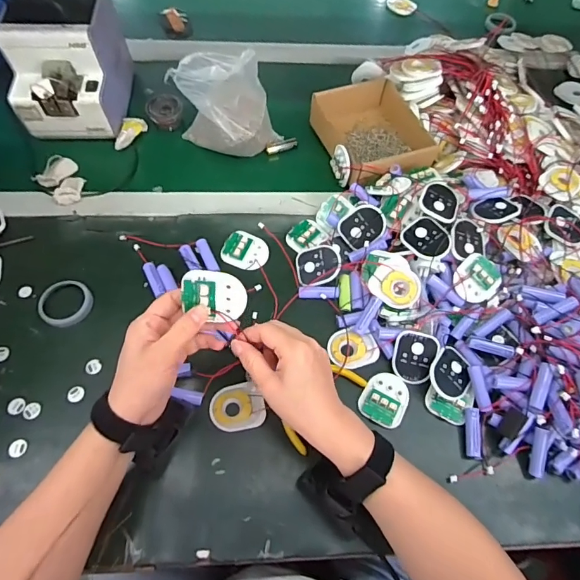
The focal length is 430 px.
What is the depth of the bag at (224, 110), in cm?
58.0
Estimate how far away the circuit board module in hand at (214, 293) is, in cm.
38.6
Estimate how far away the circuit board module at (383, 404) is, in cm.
47.8
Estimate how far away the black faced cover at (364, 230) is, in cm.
54.7
